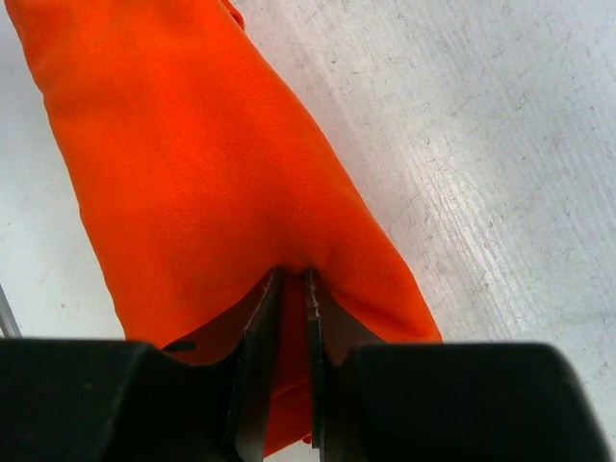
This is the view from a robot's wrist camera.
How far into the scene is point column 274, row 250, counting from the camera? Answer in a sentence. The distance between the lens and point column 274, row 250 is 14.1 cm.
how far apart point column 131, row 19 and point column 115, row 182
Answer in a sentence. Taking depth into account, point column 131, row 19 and point column 115, row 182 are 6.3 cm apart.
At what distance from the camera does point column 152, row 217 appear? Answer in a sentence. In camera coordinates, point column 152, row 217 has a depth of 14.4 cm.
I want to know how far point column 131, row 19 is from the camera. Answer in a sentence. The camera is separated from point column 131, row 19 by 14.4 cm.
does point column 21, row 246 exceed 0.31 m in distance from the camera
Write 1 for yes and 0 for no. 0
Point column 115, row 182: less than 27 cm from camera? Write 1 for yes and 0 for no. 1
